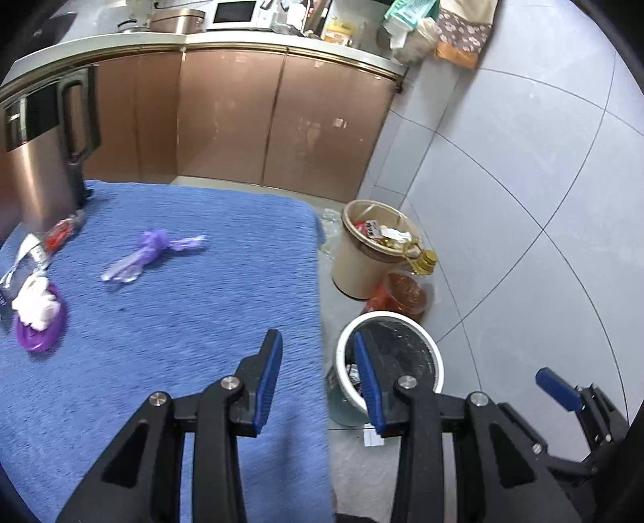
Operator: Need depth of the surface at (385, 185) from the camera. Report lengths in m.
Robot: 0.917
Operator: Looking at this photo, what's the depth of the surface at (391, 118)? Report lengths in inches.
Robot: 31.7
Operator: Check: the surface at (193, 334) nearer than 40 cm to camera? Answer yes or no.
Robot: Yes.
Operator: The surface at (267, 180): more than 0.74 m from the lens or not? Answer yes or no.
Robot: Yes.
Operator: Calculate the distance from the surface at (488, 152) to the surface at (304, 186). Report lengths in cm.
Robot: 82.6
